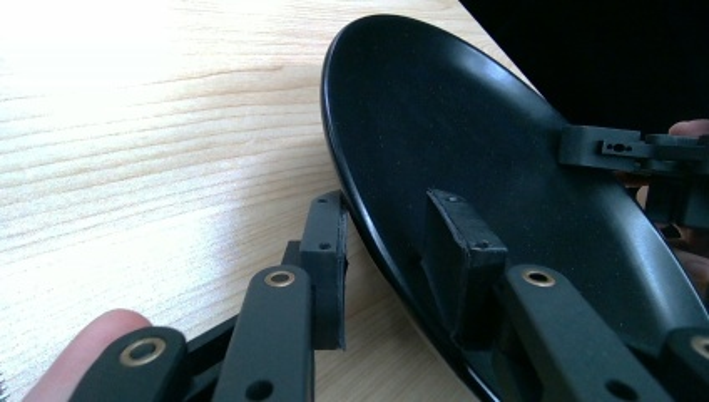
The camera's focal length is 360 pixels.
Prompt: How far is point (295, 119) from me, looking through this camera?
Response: Roughly 0.196 m from the viewpoint.

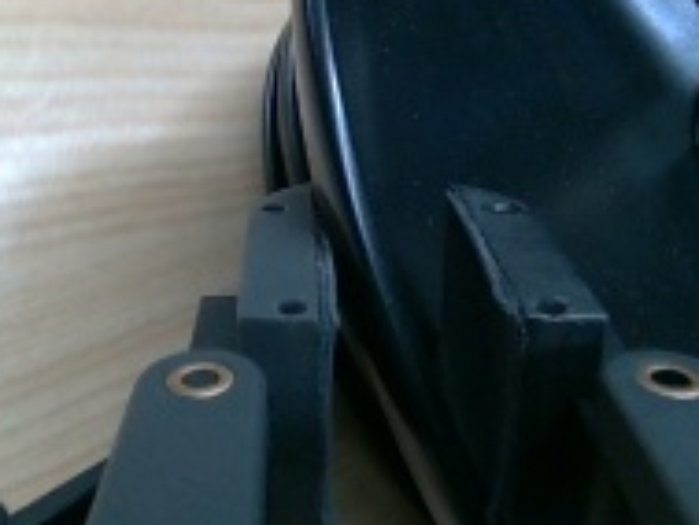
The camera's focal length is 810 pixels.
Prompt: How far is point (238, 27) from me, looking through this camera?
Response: Roughly 0.230 m from the viewpoint.

